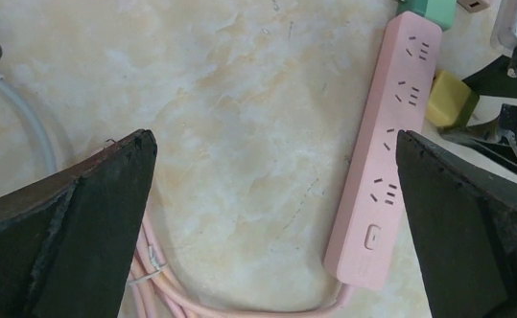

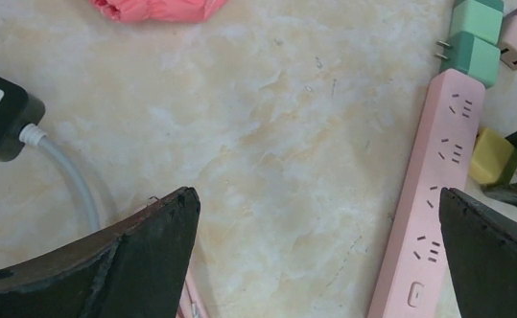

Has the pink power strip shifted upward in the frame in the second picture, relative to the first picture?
No
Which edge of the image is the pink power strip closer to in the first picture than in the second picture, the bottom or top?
Top
